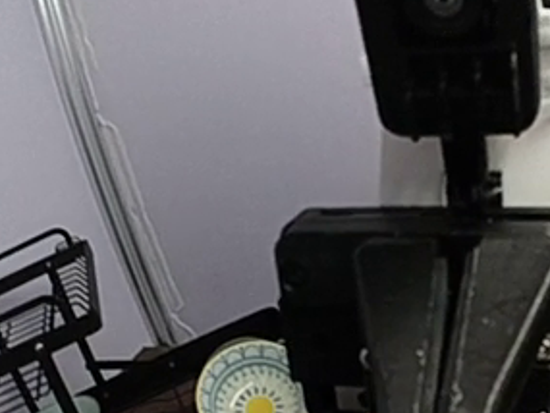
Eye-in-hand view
How much more depth does point (110,236) have than point (319,155)? (Unit: inches)
6.8 inches farther.
How much more depth does point (53,132) have than point (246,412)? (Unit: inches)
9.9 inches farther.
How much more depth does point (361,163) have than point (525,159)? (Unit: inches)
25.8 inches farther.
Depth estimate for point (425,195), please. (Unit: inches)
Around 6.6 inches.
Between point (319,155) and point (53,132), what's the distance? (Unit: inches)
Roughly 15.6 inches in a straight line.
what is distance between point (110,236) and point (525,159)
(Unit: inches)
About 35.8 inches.
